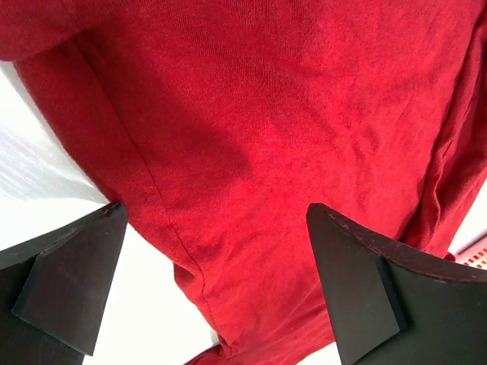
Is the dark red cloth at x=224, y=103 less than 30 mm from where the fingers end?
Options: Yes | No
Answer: No
